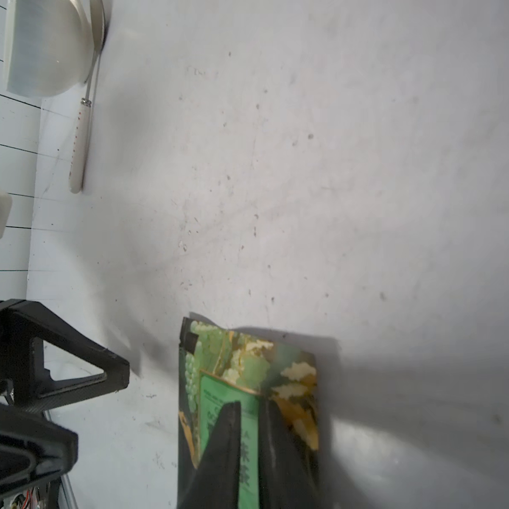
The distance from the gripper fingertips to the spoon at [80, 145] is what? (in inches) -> 11.7
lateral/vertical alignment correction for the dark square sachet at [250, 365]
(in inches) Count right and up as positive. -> (0.0, 0.2)
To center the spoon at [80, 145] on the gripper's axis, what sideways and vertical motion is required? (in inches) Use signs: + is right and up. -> (-6.8, 2.0)
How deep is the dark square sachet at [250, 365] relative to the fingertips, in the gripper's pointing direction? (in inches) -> 0.6
